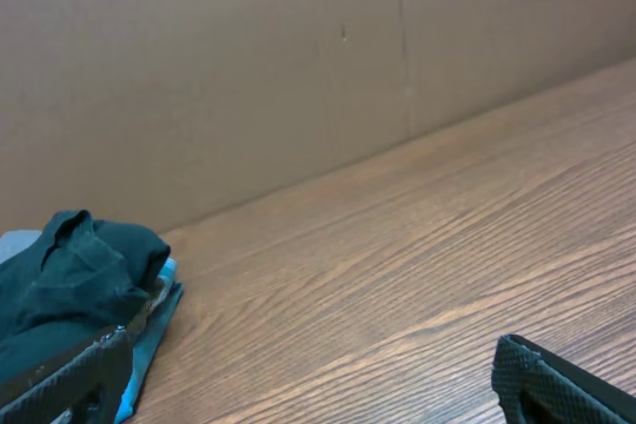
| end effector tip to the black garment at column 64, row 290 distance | 11.1 inches |
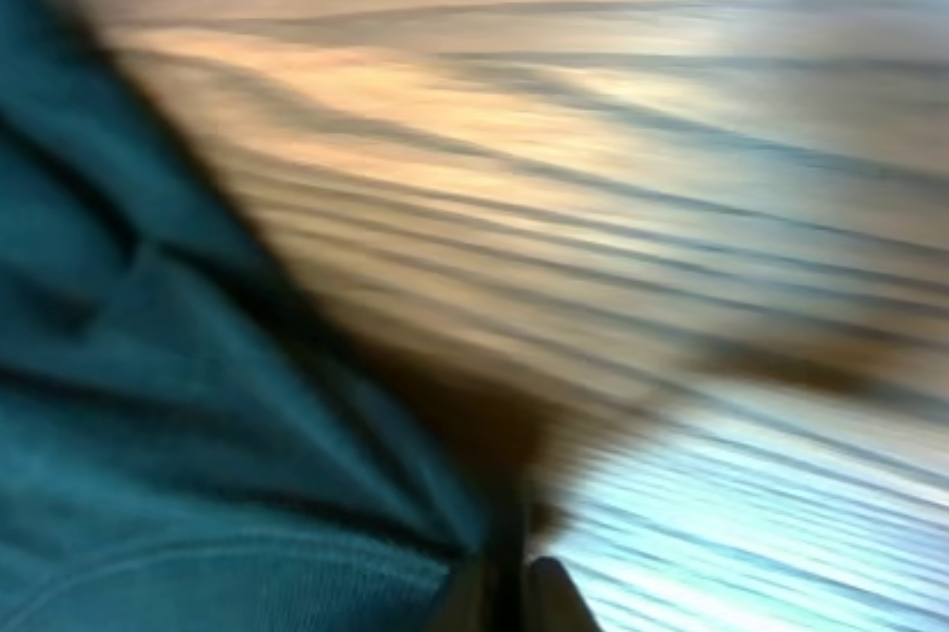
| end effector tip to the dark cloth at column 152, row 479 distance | 3.2 inches |
